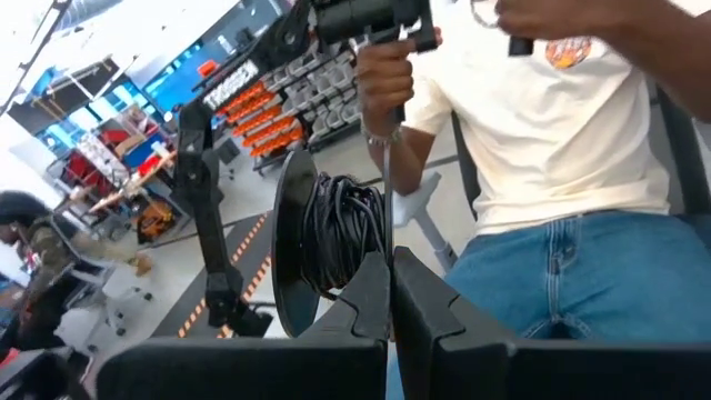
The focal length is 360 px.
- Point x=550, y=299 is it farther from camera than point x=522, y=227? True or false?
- false
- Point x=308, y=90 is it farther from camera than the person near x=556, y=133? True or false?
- true
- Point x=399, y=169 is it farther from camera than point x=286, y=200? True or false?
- true
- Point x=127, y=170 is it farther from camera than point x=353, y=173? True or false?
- true
